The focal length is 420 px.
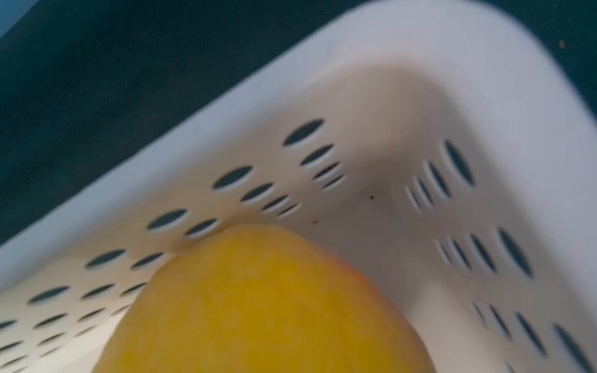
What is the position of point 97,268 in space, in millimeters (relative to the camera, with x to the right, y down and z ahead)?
(-48, 18, 92)

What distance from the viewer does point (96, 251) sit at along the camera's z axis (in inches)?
3.33

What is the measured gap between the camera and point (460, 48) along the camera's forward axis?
0.231ft

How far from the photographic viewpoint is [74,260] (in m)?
0.08

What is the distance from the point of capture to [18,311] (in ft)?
0.29

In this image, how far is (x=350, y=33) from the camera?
0.239 ft

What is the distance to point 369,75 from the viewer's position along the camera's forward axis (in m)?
0.08

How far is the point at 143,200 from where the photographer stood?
7.8 centimetres

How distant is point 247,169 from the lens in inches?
3.45

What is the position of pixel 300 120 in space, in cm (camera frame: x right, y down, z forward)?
(0.0, -1.2, 8.1)

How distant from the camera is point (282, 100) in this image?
7.4cm

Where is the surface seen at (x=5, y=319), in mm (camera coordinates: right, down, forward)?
(-70, 30, 90)
